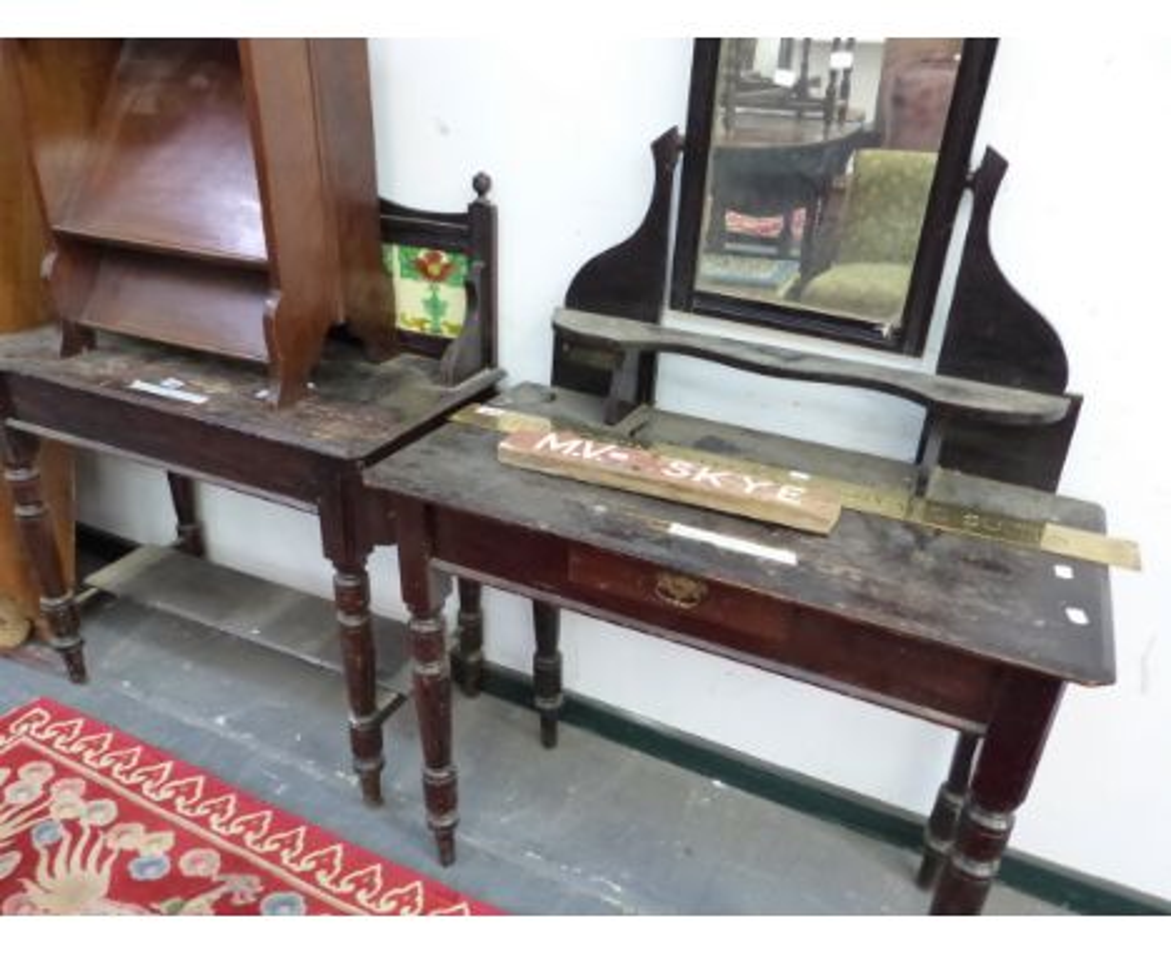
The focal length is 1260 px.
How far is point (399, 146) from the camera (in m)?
2.110
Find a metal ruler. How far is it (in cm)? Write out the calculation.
Position in the image: (866, 496)
Edges: (451, 416), (1137, 556)
Size in the image = √((1137 - 451)² + (556 - 416)²) = 700 px
Real size ≈ 92.8 cm
Depth = focal length × real size / size in the image = 1260 × 92.8 / 700 = 167.0 cm
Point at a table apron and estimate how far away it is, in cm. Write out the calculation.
Position in the image: (726, 619)
Edges: (436, 534), (992, 699)
Size in the image = √((992 - 436)² + (699 - 534)²) = 580 px
Real size ≈ 72.2 cm
Depth = focal length × real size / size in the image = 1260 × 72.2 / 580 = 156.8 cm
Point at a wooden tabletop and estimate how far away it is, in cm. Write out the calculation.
Position in the image: (826, 566)
Edges: (391, 456), (1107, 611)
Size in the image = √((1107 - 391)² + (611 - 456)²) = 733 px
Real size ≈ 90.7 cm
Depth = focal length × real size / size in the image = 1260 × 90.7 / 733 = 155.9 cm
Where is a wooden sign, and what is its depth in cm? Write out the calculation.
Position in the image: (674, 479)
Edges: (501, 441), (839, 511)
Size in the image = √((839 - 501)² + (511 - 441)²) = 345 px
Real size ≈ 46.5 cm
Depth = focal length × real size / size in the image = 1260 × 46.5 / 345 = 169.8 cm
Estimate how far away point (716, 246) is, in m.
1.883
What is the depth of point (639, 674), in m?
2.344
